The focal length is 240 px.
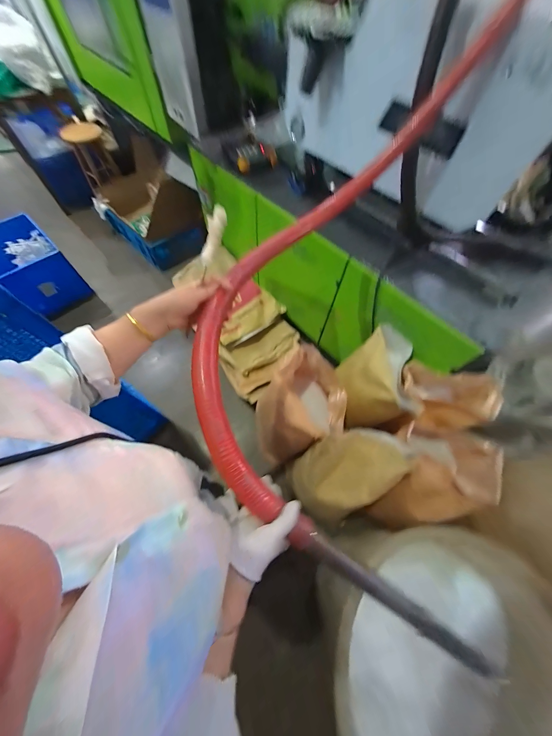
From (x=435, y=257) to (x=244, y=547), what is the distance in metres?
1.279

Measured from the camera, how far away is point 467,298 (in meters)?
1.021

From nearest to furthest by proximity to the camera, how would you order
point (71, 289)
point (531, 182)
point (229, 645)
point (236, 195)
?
point (229, 645)
point (531, 182)
point (236, 195)
point (71, 289)

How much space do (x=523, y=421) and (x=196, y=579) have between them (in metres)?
1.707

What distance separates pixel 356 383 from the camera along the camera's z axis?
1.020 metres

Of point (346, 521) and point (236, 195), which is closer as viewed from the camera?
point (346, 521)

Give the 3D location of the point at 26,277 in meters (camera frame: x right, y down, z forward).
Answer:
(-1.648, -0.595, 1.574)

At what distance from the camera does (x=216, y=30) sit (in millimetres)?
1184

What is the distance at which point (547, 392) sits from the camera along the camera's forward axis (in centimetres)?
114.9

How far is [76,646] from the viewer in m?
0.129

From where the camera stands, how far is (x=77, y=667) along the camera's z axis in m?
0.123

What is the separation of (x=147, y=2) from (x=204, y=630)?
1.920 m

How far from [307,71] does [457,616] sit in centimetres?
180.0

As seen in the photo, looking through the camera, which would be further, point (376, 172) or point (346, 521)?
point (346, 521)

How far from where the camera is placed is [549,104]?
1.836 feet

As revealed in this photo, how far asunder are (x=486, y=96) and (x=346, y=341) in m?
1.075

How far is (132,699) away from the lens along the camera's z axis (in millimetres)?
152

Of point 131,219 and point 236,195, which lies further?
point 131,219

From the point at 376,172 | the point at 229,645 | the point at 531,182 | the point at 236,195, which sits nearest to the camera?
the point at 229,645

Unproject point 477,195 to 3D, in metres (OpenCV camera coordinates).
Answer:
(0.633, -0.543, 0.747)

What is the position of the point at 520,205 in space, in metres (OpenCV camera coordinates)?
(1.148, -0.764, 1.119)

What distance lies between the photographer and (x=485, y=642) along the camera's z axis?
2.014 ft

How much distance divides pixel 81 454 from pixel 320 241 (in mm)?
1430
